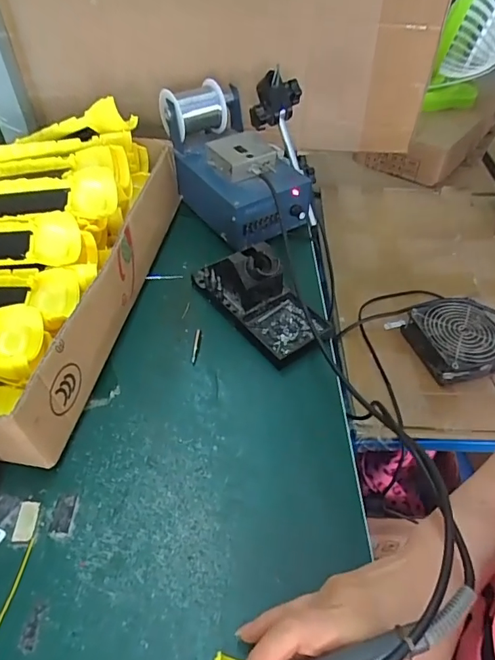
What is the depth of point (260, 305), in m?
0.457
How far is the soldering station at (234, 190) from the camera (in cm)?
60.0
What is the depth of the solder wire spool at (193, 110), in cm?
61.9
